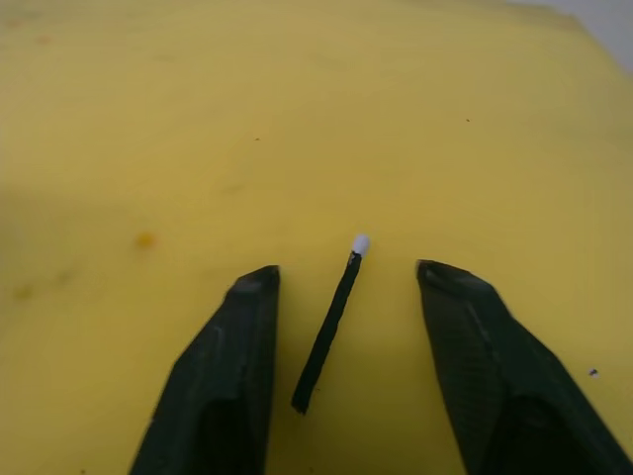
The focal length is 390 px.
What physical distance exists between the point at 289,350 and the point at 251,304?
0.02 metres

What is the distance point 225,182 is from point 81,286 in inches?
2.02

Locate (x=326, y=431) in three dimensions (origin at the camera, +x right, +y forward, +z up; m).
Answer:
(0.002, 0.077, -0.040)

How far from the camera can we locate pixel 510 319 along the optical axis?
0.07m

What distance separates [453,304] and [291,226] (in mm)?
53

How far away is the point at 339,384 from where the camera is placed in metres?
0.09

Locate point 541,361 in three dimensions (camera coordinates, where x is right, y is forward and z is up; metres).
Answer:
(0.037, 0.063, -0.021)

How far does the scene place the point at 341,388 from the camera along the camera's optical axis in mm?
85

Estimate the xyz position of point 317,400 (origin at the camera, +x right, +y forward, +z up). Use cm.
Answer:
(0.0, 8.3, -3.6)

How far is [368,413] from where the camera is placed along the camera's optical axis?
80 mm

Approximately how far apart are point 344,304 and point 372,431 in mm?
31

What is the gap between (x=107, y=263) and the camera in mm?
104

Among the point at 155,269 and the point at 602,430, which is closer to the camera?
the point at 602,430

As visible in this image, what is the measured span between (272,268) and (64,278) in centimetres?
5.5

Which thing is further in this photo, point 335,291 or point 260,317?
point 335,291

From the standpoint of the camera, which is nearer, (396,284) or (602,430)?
(602,430)

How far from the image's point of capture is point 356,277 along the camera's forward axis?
10.4cm

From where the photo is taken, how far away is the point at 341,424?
79 mm

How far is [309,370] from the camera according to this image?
87mm

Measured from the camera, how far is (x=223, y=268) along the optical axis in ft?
0.34

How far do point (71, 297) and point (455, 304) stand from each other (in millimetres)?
93
